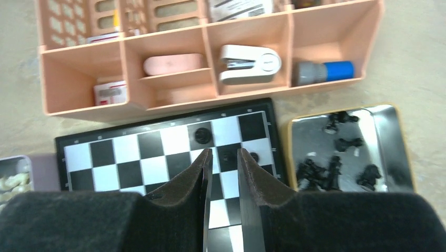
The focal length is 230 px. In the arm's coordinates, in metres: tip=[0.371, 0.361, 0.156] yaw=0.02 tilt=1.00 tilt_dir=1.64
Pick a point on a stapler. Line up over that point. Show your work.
Stapler: pixel (247, 63)
Spot straight below the gripper: (234, 153)
Error right in the image: about 0.016 m
Error up in the image: about 0.096 m
Image right, in the arm's axes = (cos(yaw), sin(yaw)) = (cos(0.02), sin(0.02)) = (1.000, 0.020)
Image up, in the arm's axes = (-sin(yaw), cos(yaw)) = (-0.020, 1.000)
Move = error right * image right + error up * image up = 0.016 * (1.000, 0.020) + 0.096 * (-0.020, 1.000) = (0.014, 0.096) m
Goal = tip + move = (0.371, 0.361) + (0.014, 0.096) = (0.385, 0.457) m
Length of the move = sqrt(0.014^2 + 0.096^2) = 0.097 m
Lined up before the move (within 0.02 m)? 0.097 >= 0.02, so no
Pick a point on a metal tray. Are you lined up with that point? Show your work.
Metal tray: pixel (386, 136)
Spot straight below the gripper: (234, 153)
Error right in the image: about 0.175 m
Error up in the image: about 0.019 m
Image right, in the arm's axes = (cos(yaw), sin(yaw)) = (cos(0.02), sin(0.02)) = (1.000, 0.020)
Image up, in the arm's axes = (-sin(yaw), cos(yaw)) = (-0.020, 1.000)
Move = error right * image right + error up * image up = 0.175 * (1.000, 0.020) + 0.019 * (-0.020, 1.000) = (0.175, 0.022) m
Goal = tip + move = (0.371, 0.361) + (0.175, 0.022) = (0.546, 0.383) m
Length of the move = sqrt(0.175^2 + 0.022^2) = 0.176 m
Lined up (within 0.02 m)? 0.176 >= 0.02, so no
